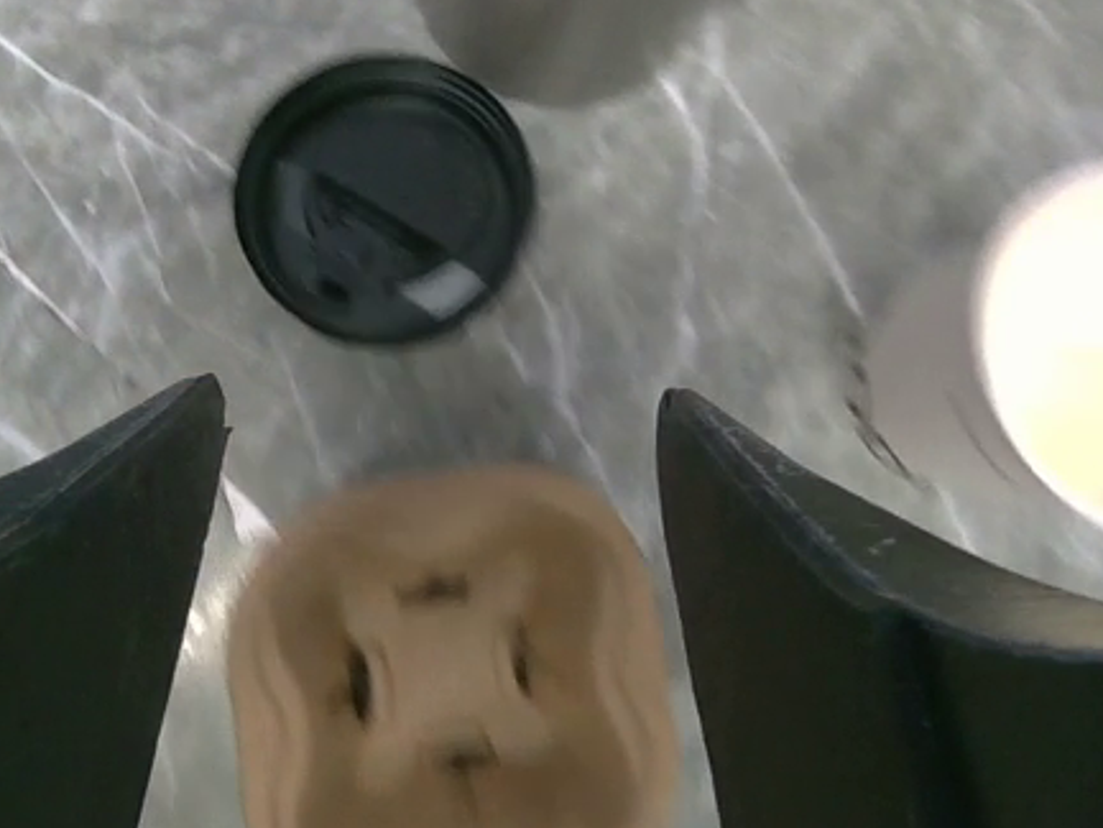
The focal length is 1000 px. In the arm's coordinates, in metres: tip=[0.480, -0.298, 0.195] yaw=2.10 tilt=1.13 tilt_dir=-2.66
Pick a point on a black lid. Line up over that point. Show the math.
Black lid: pixel (386, 190)
Where the gripper would land: (410, 478)
Error right in the picture ≈ -0.010 m
Error up in the picture ≈ 0.089 m
Picture right, in the arm's axes = (cos(yaw), sin(yaw)) = (cos(2.10), sin(2.10)) = (-0.505, 0.863)
Picture up, in the arm's axes = (-sin(yaw), cos(yaw)) = (-0.863, -0.505)
Move = error right × picture right + error up × picture up = -0.010 × (-0.505, 0.863) + 0.089 × (-0.863, -0.505) = (-0.072, -0.054) m
Target = tip + move = (0.480, -0.298) + (-0.072, -0.054) = (0.408, -0.352) m
Distance to move = √((-0.072)² + (-0.054)²) = 0.090 m
Already lined up (within 0.02 m)? 0.090 ≥ 0.02, so no
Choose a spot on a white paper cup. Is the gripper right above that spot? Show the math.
White paper cup: pixel (1101, 356)
Where the gripper would land: (410, 478)
Error right in the picture ≈ 0.165 m
Error up in the picture ≈ 0.025 m
Picture right, in the arm's axes = (cos(yaw), sin(yaw)) = (cos(2.10), sin(2.10)) = (-0.505, 0.863)
Picture up, in the arm's axes = (-sin(yaw), cos(yaw)) = (-0.863, -0.505)
Move = error right × picture right + error up × picture up = 0.165 × (-0.505, 0.863) + 0.025 × (-0.863, -0.505) = (-0.105, 0.130) m
Target = tip + move = (0.480, -0.298) + (-0.105, 0.130) = (0.375, -0.168) m
Distance to move = √((-0.105)² + 0.130²) = 0.167 m
Lined up (within 0.02 m)? 0.167 ≥ 0.02, so no
